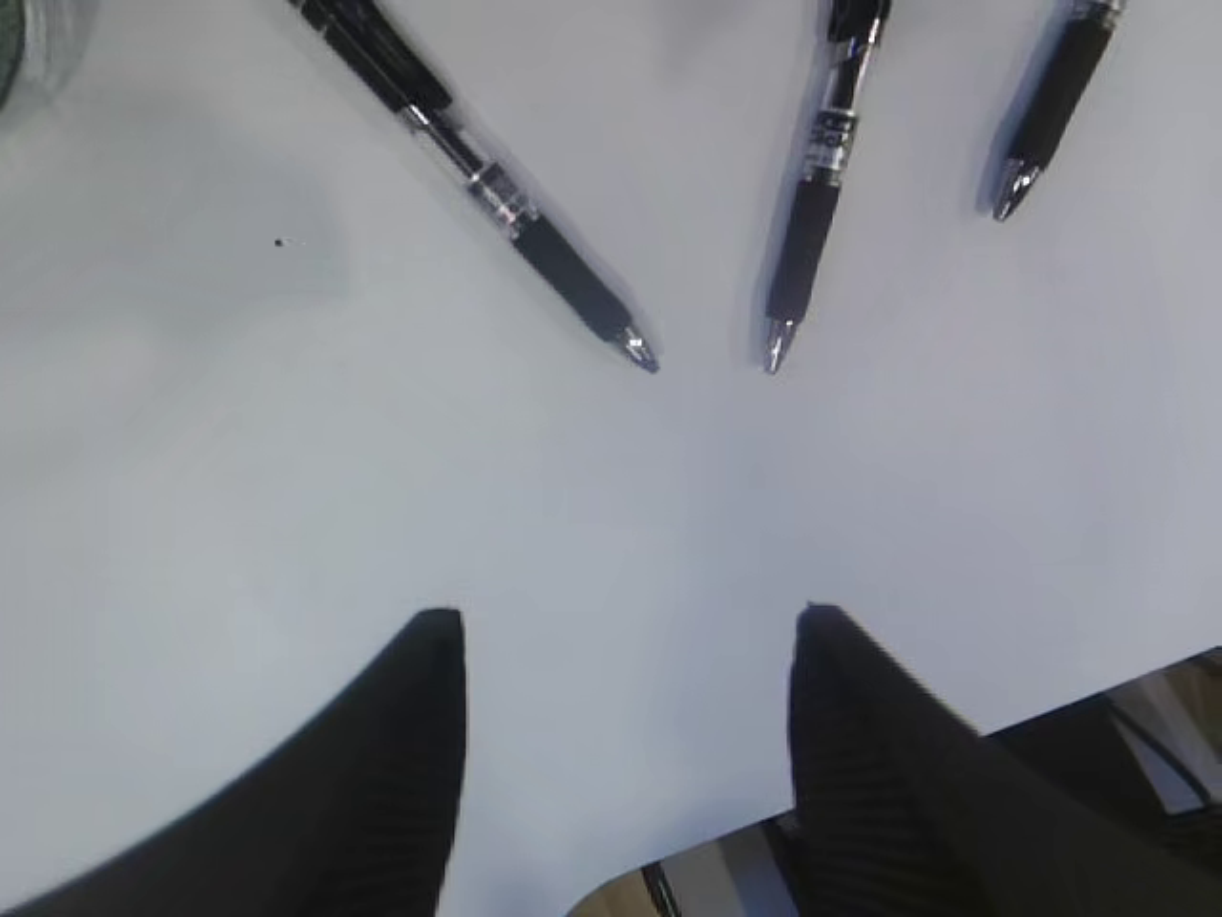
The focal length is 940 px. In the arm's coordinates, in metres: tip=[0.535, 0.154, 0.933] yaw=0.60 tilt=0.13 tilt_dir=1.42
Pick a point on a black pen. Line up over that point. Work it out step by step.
Black pen: pixel (371, 33)
Spot straight below the gripper: (576, 387)
Offset right in the image ≈ -0.052 m
Offset up in the image ≈ 0.092 m
Image right, in the arm's axes = (cos(yaw), sin(yaw)) = (cos(0.60), sin(0.60)) = (0.825, 0.565)
Image up, in the arm's axes = (-sin(yaw), cos(yaw)) = (-0.565, 0.825)
Move = offset right · image right + offset up · image up = -0.052 · (0.825, 0.565) + 0.092 · (-0.565, 0.825) = (-0.095, 0.047) m
Goal = tip + move = (0.535, 0.154) + (-0.095, 0.047) = (0.440, 0.201) m
Distance to move = √((-0.095)² + 0.047²) = 0.106 m
Already lined up (within 0.02 m)? 0.106 ≥ 0.02, so no
